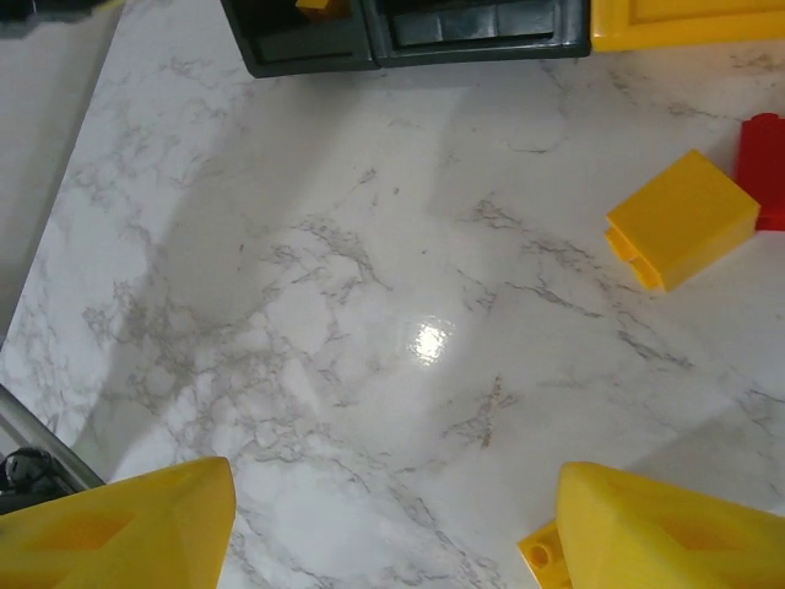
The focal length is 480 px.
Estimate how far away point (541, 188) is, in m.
0.24
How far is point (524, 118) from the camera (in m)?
0.25
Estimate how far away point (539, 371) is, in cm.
22.1
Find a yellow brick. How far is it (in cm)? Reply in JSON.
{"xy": [691, 215], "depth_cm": 17.2}
